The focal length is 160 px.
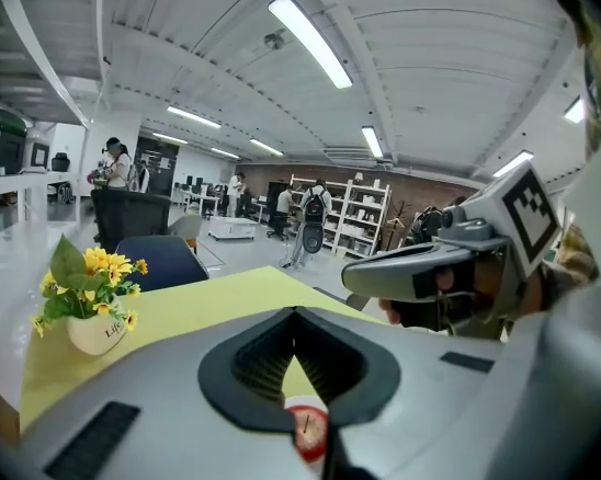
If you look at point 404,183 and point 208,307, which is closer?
point 208,307

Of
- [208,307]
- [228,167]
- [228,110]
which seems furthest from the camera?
[228,167]

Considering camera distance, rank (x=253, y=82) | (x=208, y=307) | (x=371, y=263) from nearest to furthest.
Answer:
(x=371, y=263) < (x=208, y=307) < (x=253, y=82)

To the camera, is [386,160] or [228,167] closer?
[386,160]

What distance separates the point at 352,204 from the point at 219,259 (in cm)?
361.9

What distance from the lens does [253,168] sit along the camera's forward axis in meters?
5.792

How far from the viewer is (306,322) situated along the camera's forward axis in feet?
0.312

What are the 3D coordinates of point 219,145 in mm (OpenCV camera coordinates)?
(-2759, -3262, 4795)

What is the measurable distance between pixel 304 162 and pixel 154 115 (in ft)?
16.277

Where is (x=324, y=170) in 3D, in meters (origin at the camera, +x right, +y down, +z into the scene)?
(0.755, -2.166, 4.891)

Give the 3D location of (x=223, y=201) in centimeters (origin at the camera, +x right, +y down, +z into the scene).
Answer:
(-250.3, -125.0, 494.0)

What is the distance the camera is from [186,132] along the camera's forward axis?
414.6 centimetres

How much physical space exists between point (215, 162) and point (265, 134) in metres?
2.301

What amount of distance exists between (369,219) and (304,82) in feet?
11.102

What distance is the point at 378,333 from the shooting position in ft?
0.222

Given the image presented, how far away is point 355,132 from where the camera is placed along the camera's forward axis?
312.0 centimetres

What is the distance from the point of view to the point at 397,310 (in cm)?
15.5

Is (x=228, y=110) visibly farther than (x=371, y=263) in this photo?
Yes

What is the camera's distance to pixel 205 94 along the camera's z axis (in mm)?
2321

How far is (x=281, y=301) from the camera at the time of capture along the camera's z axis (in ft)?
1.743

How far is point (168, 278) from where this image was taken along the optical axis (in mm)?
551

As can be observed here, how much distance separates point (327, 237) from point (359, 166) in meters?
2.272

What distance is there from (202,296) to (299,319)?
0.456m
